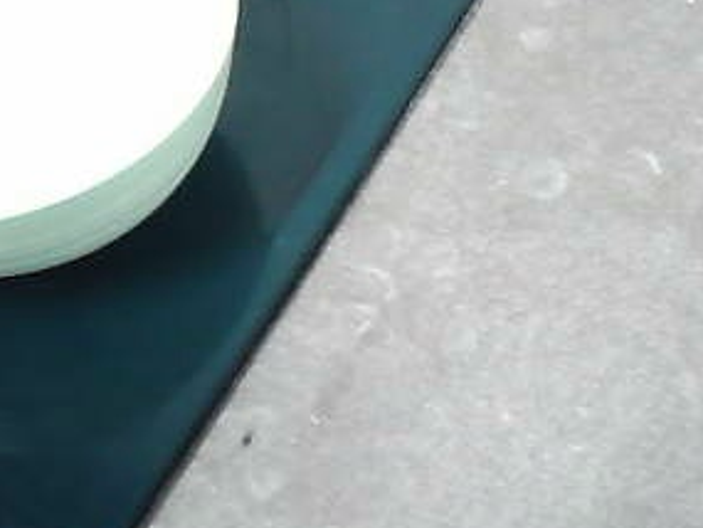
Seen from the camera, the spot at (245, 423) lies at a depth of 282 millimetres.
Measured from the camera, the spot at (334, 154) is 322 millimetres away.
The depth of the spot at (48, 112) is 327 millimetres.
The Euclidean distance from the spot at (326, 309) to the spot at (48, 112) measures 102 millimetres.
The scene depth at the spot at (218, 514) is 269 millimetres.
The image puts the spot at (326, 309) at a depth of 302 millimetres.
